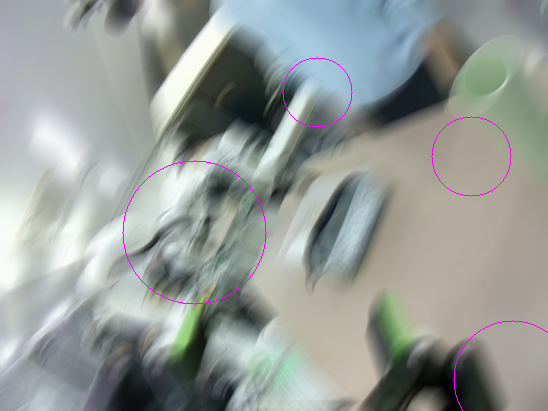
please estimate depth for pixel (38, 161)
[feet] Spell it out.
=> Seven feet.
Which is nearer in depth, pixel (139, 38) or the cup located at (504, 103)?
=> The cup located at (504, 103).
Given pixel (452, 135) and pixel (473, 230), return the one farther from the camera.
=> Pixel (452, 135).
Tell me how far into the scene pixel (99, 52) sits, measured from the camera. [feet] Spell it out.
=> Eight feet.
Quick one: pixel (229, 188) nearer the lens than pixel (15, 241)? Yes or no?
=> Yes.
